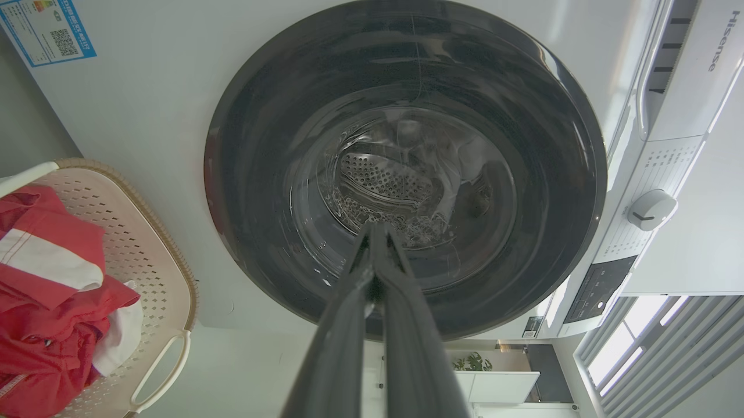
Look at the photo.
**open gripper how much for the white cloth located at 117,346 in centimeters? Tell me briefly.**
4.5 centimeters wide.

**Tell me the distance from the camera to the basket located at 99,198. (in centimeters) Tell me briefly.**
Approximately 33.4 centimeters.

**Say how far the white cloth located at 117,346 is from the basket located at 99,198. (in centimeters) Answer in a sentence.**
It's about 22.0 centimeters.

